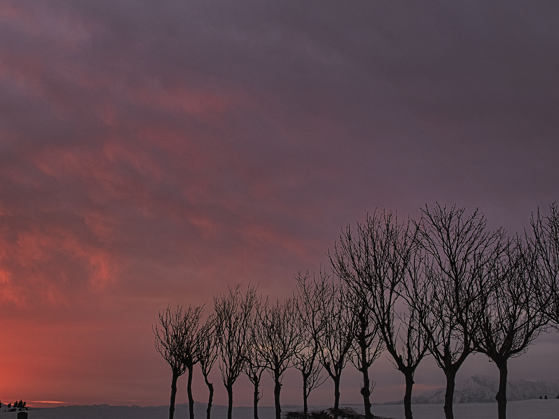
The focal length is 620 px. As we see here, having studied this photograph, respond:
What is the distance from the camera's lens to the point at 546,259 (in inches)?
1097

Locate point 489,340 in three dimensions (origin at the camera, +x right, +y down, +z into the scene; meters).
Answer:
(8.90, 5.64, 27.99)

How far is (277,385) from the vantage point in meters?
39.4

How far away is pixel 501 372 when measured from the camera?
28082mm

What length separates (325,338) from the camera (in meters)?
37.4

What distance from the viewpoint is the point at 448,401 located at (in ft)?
92.4

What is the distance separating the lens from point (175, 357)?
4531 centimetres

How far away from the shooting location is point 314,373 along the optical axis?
38.8 m

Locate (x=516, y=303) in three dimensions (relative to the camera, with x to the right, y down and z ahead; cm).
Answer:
(1000, 403, 2799)

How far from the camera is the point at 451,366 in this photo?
2874 centimetres

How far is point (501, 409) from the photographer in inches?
1067
